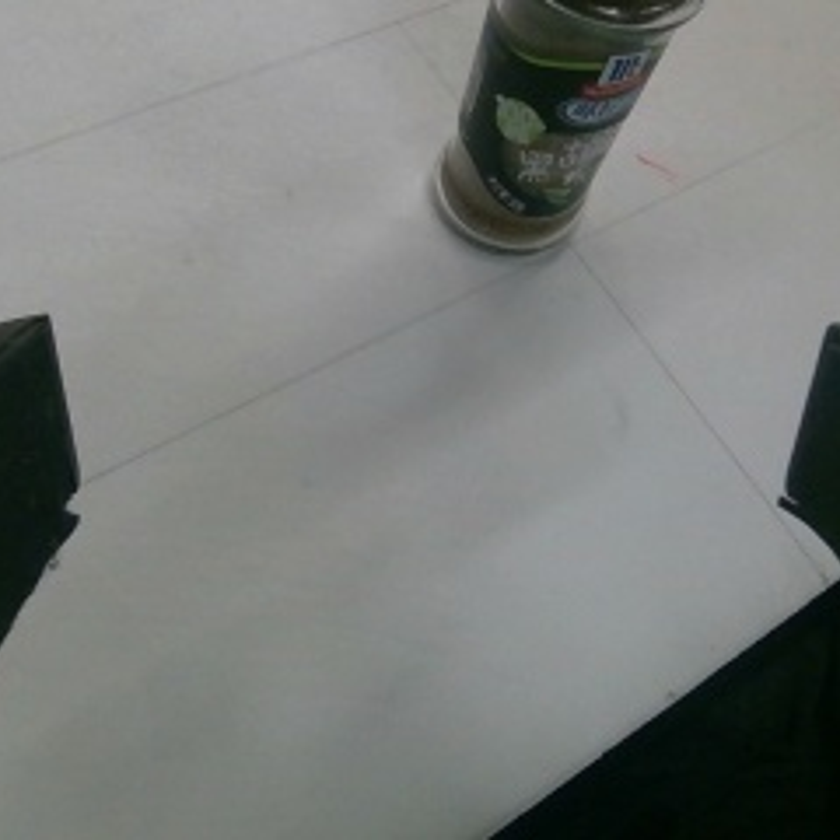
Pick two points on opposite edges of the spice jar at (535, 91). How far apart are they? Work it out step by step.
Actual span ~ 3.5 cm
Endpoints: (475, 56), (614, 138)
Span in the image = sqrt((614 - 475)**2 + (138 - 56)**2) = 161 px
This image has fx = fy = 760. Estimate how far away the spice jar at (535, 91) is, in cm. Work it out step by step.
Distance from the camera = focal length * actual span / span in the image = 760 * 3.5 / 161 = 16.5 cm
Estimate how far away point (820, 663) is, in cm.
17.2
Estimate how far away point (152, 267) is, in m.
0.193
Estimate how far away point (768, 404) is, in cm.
19.7
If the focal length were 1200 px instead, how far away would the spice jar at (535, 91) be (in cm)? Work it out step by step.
Distance from the camera = focal length * actual span / span in the image = 1200 * 3.5 / 161 = 26.1 cm
